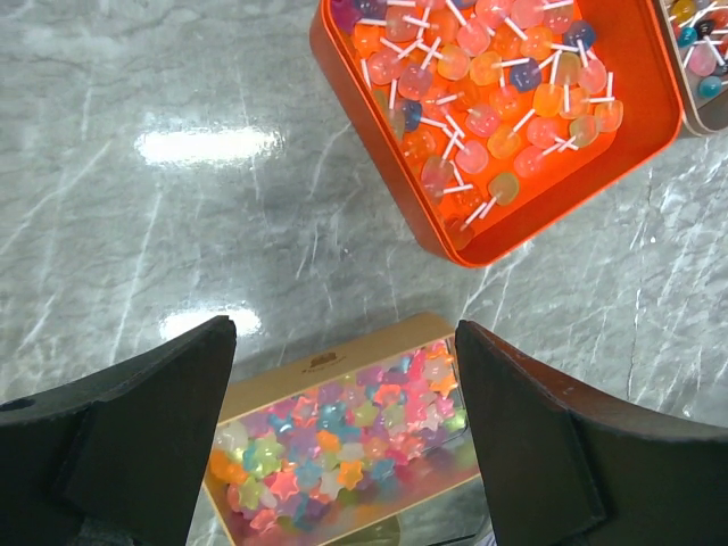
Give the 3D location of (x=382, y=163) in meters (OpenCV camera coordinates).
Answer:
(0.013, -0.073, 0.287)

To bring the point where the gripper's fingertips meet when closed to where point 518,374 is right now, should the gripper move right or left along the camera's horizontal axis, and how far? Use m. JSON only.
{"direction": "right", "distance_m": 0.039}

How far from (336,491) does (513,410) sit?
276mm

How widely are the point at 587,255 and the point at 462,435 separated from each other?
7.08 inches

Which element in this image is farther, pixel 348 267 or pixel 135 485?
pixel 348 267

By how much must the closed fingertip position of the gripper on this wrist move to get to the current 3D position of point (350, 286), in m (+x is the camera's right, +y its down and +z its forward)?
(-0.002, -0.010, 0.171)

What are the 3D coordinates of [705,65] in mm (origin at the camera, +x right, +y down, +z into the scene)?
(265, -163, 340)

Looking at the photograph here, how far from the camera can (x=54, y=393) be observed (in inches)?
3.26

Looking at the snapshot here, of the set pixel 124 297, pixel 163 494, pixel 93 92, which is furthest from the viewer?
pixel 124 297

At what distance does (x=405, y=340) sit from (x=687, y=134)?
240 millimetres

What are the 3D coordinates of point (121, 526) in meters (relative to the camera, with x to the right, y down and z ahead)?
(-0.045, 0.047, 0.082)

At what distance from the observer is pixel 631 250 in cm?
37.0

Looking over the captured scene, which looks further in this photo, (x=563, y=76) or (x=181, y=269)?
(x=563, y=76)

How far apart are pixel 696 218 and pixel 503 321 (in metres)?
0.196

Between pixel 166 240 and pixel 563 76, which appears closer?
pixel 166 240

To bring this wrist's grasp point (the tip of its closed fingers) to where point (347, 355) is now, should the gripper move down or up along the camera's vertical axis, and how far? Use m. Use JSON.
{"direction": "down", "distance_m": 0.037}

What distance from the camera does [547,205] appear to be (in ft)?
1.012

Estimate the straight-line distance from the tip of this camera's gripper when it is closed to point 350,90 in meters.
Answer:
0.167

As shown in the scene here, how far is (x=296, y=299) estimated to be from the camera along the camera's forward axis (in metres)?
0.313

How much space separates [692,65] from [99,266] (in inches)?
17.87

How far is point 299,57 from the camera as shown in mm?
281

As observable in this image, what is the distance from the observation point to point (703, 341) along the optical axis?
410 mm

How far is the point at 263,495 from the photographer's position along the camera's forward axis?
12.70 inches

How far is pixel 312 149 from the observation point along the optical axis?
0.966ft

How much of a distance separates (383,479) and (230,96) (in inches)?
11.62

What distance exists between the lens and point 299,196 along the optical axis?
11.77 inches

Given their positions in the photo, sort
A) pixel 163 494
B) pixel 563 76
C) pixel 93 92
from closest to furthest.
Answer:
pixel 163 494, pixel 93 92, pixel 563 76
